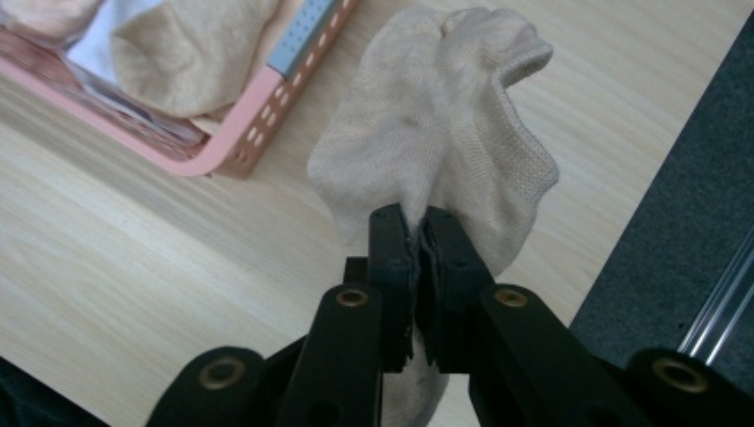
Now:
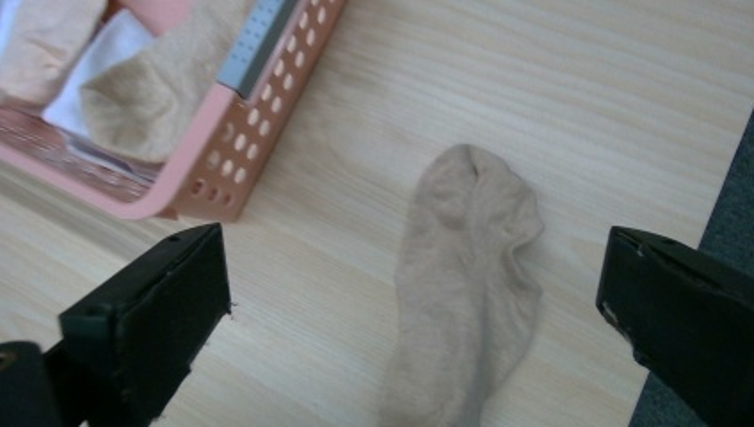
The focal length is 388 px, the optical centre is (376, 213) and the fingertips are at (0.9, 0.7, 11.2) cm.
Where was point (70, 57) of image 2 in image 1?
out of view
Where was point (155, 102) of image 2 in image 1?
[177, 55]
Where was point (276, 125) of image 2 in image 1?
[292, 96]
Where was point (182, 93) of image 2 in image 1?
[209, 54]
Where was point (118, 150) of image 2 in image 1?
[145, 101]
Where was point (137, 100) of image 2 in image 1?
[159, 51]
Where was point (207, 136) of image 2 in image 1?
[255, 111]
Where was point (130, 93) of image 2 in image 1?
[153, 43]
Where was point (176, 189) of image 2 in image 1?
[226, 154]
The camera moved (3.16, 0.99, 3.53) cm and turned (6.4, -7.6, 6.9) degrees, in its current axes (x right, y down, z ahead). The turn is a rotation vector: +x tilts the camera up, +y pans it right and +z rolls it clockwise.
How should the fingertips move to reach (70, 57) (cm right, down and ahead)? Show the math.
Same point in image 1: out of view, so can't triangulate
Depth ≈ 22.5 cm
Right of the camera ≈ -17.9 cm
Down from the camera ≈ -9.1 cm
From the fingertips = (right, down, depth) - fingertips = (-17.9, -9.1, 22.5) - (0.9, 0.7, 11.2) = (-18.8, -9.8, 11.3) cm
Between the fingers? no
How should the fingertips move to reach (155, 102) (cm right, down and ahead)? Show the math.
Same point in image 1: (177, 55)
Lens distortion: small
With the camera's turn undone = (177, 55) rotated by (-6.4, 7.6, -6.9) degrees = (230, 130)
Parallax in x = 230 - 155 = 75 px
Pixels from centre = 230 - 376 = -146 px
Depth = (focal length · move right - pixels from centre · move ahead) / parallax = (388 · 3.16 - (-146) · 3.53) / 75 = (1226.08 - (-515.38)) / 75 = 1741.46 / 75 = 23.2 cm
Right of the camera = (x - centre x) · depth / focal length = (155 - 376) · 23.2 / 388 = -13.2 cm
Down from the camera = (y - centre y) · depth / focal length = (102 - 213) · 23.2 / 388 = -6.6 cm
From the fingertips = (right, down, depth) - fingertips = (-13.2, -6.6, 23.2) - (0.9, 0.7, 11.2) = (-14.1, -7.3, 12.0) cm
Between the fingers? no
